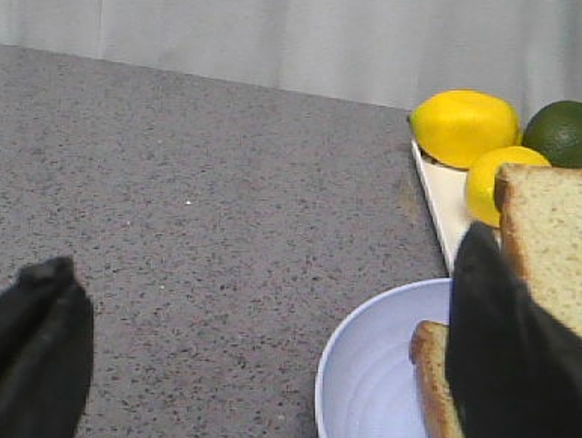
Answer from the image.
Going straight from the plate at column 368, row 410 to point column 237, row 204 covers 21 centimeters.
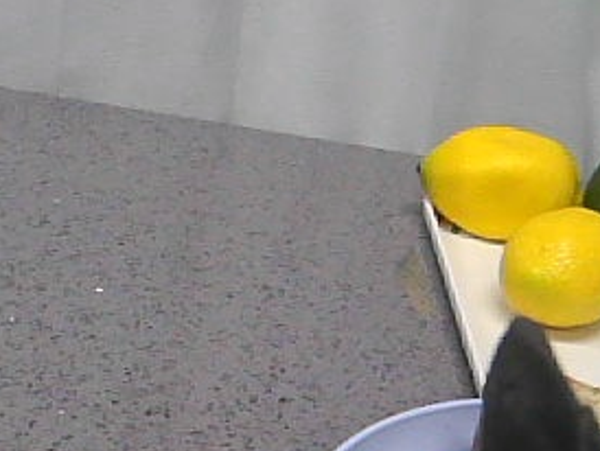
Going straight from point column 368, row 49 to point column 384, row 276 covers 23 centimeters.
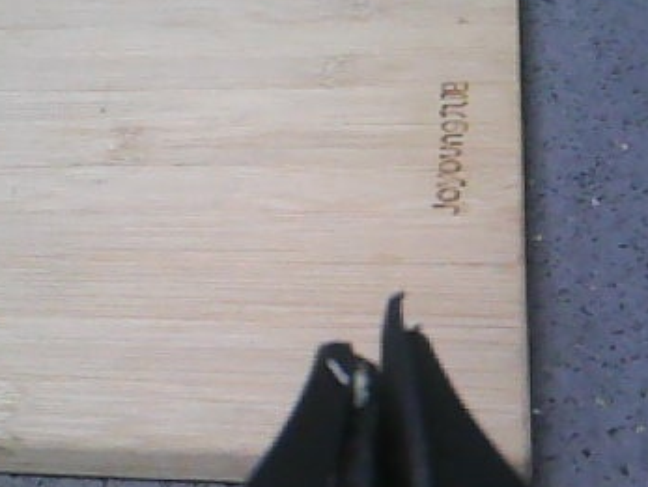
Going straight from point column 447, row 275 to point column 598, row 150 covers 9 centimeters.
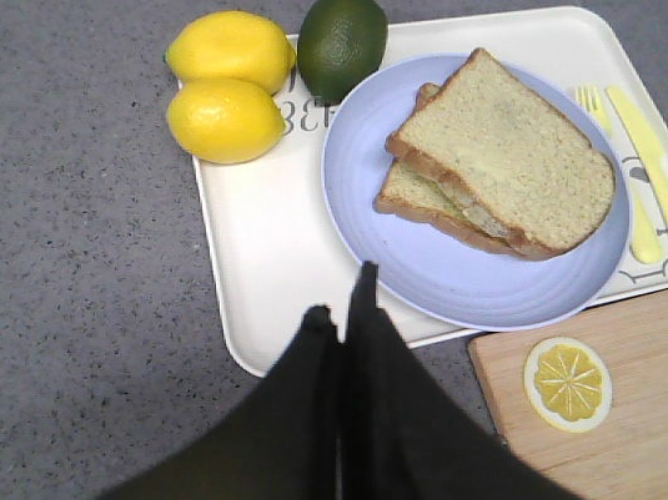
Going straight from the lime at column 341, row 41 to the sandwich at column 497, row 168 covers 14 centimeters.
